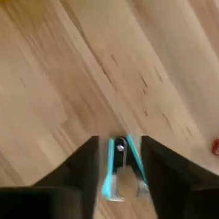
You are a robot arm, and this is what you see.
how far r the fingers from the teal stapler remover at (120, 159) Close to 7.0 centimetres.
